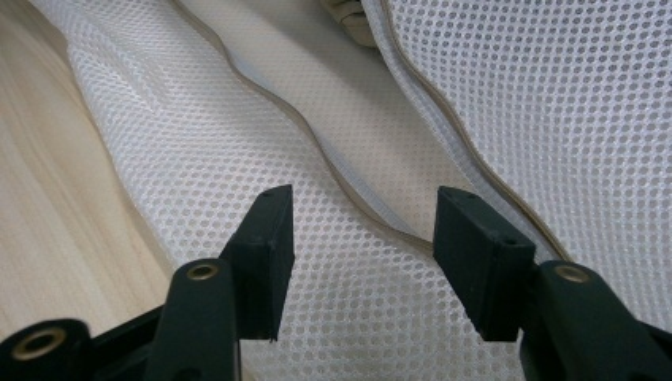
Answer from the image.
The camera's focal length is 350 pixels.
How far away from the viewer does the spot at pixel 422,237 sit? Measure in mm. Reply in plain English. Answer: The spot at pixel 422,237 lies at roughly 137 millimetres from the camera.
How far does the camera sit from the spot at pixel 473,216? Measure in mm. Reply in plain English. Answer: Measured from the camera, the spot at pixel 473,216 is 81 millimetres away.
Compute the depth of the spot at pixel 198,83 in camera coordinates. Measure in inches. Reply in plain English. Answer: Measured from the camera, the spot at pixel 198,83 is 6.8 inches away.
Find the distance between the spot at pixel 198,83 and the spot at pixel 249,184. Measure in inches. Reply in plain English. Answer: Straight-line distance, the spot at pixel 198,83 to the spot at pixel 249,184: 2.7 inches.
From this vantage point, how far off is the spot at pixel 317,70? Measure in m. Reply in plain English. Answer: The spot at pixel 317,70 sits 0.184 metres from the camera.
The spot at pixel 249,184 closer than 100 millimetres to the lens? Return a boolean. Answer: false
